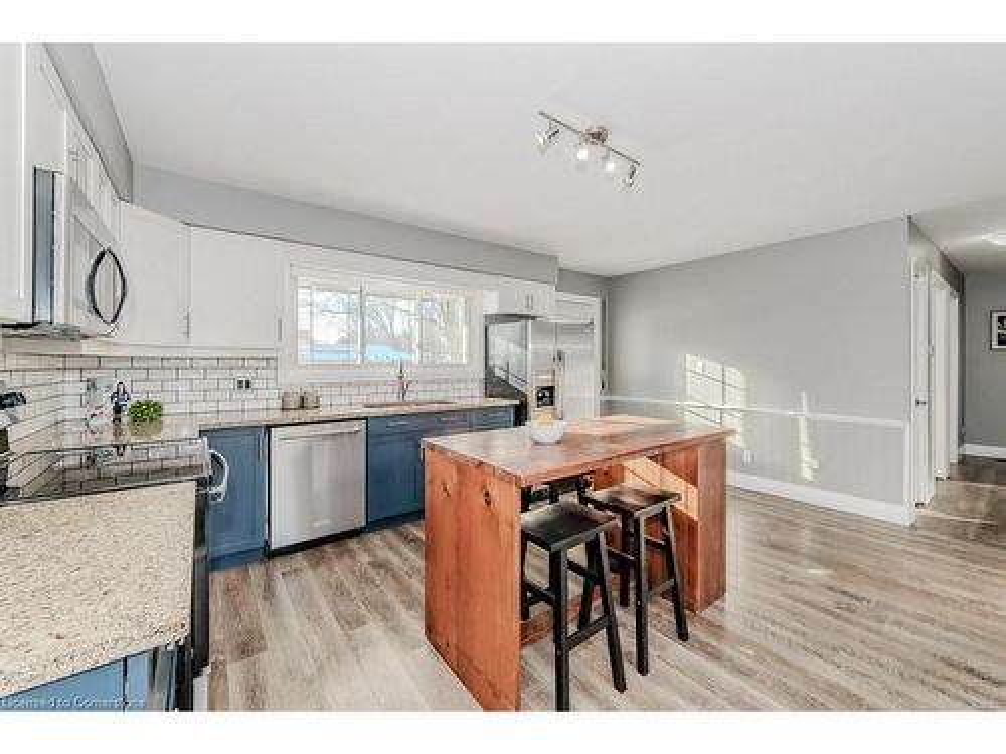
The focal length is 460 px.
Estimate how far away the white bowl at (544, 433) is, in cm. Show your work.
Opposite edges: (528, 433), (565, 432)
True size ≈ 16.7 cm
Size in pixels = √((565 − 528)² + (433 − 432)²) = 37 px
Distance = focal length × true size / size in pixels = 460 × 16.7 / 37 = 207.6 cm
